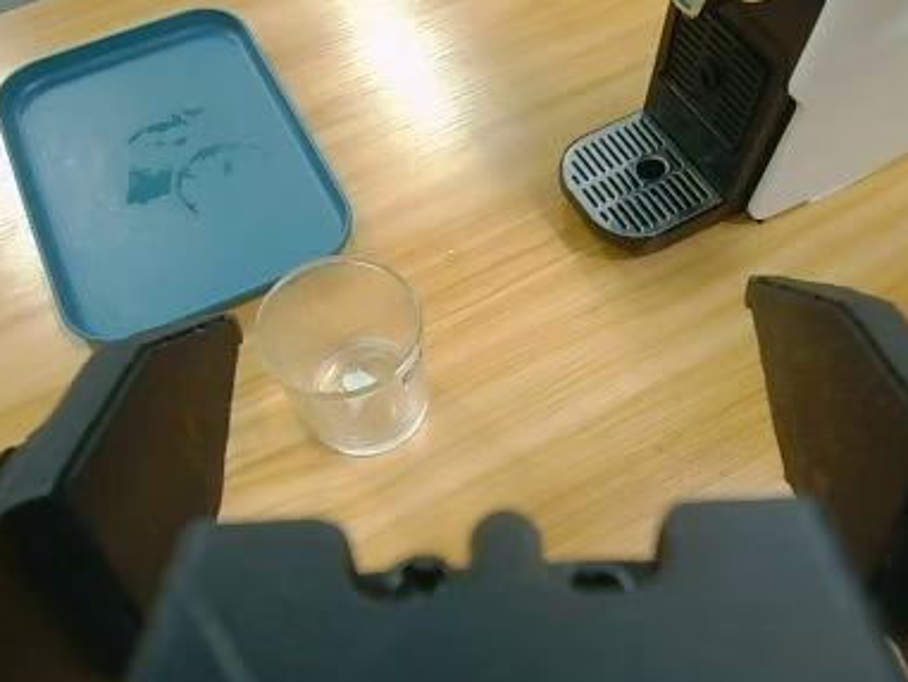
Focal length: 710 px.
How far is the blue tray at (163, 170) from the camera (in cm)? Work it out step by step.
True span ≈ 17.3 cm
Edge pixels: (28, 219), (301, 125)
Span in pixels = √((301 - 28)² + (219 - 125)²) = 289 px
Depth = focal length × true span / span in pixels = 710 × 17.3 / 289 = 42.5 cm
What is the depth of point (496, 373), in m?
0.390
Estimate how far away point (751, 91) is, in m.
0.351
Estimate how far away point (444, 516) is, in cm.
35.6
